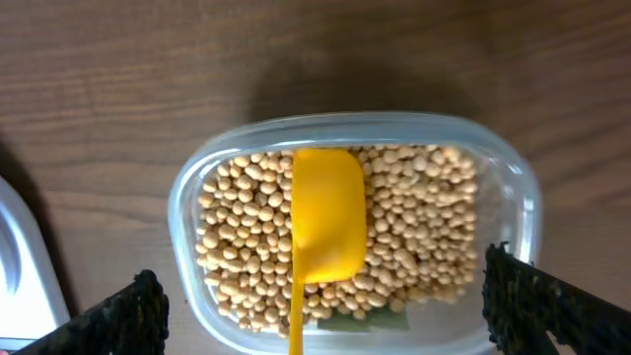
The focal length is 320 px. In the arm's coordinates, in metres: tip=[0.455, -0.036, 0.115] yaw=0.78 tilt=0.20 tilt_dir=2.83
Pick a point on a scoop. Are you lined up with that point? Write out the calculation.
Scoop: pixel (327, 227)
Where the gripper would land: (321, 234)
Gap right in the image ~ 0.002 m
Gap up in the image ~ 0.002 m
Image right, in the arm's axes = (cos(yaw), sin(yaw)) = (cos(0.78), sin(0.78)) = (0.711, 0.703)
Image up, in the arm's axes = (-sin(yaw), cos(yaw)) = (-0.703, 0.711)
Move = gap right * image right + gap up * image up = 0.002 * (0.711, 0.703) + 0.002 * (-0.703, 0.711) = (0.000, 0.003) m
New position = tip + move = (0.455, -0.036) + (0.000, 0.003) = (0.455, -0.033) m
Length of the move = sqrt(0.000**2 + 0.003**2) = 0.003 m
Lined up (within 0.02 m)? 0.003 < 0.02, so yes
